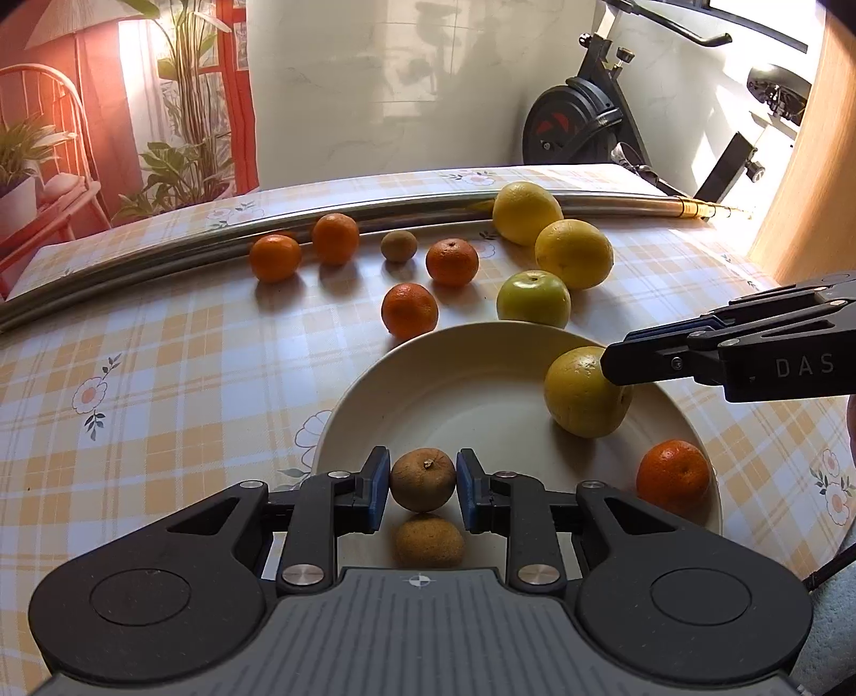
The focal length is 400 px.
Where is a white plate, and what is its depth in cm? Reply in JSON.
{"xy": [468, 385], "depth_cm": 22.0}
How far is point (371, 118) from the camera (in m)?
1.213
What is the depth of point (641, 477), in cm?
16.9
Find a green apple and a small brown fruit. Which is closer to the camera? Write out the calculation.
Green apple: at (530, 295), depth ≈ 23.2 cm
Small brown fruit: at (423, 474), depth ≈ 14.1 cm
Depths: 14.1 < 23.2
Closer: small brown fruit
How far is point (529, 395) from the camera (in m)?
0.221
